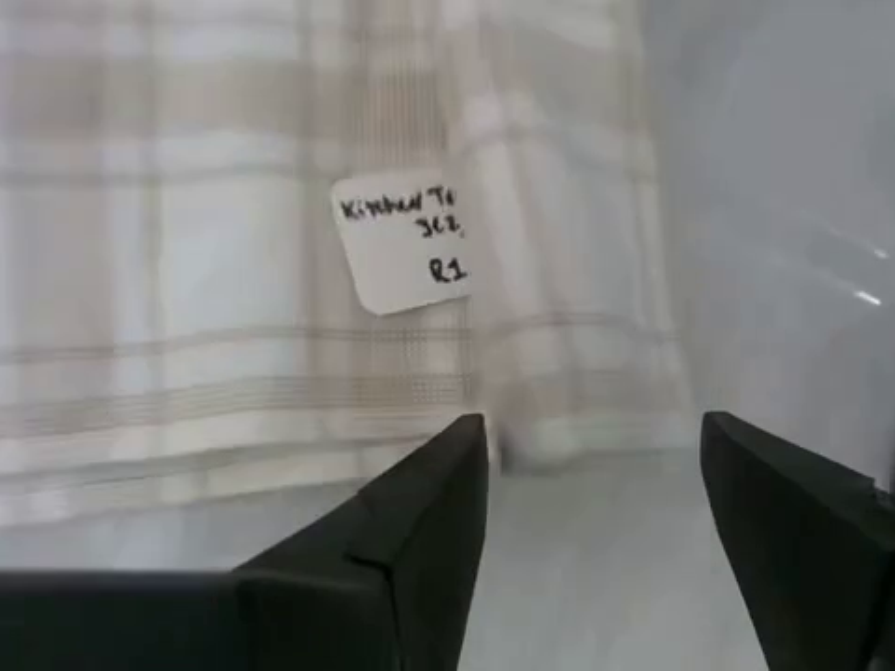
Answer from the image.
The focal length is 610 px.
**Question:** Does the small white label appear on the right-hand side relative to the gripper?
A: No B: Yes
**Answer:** A: No

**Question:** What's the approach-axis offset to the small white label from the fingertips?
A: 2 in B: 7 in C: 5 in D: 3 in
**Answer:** A: 2 in

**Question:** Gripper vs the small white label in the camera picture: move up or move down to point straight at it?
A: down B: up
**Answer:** B: up

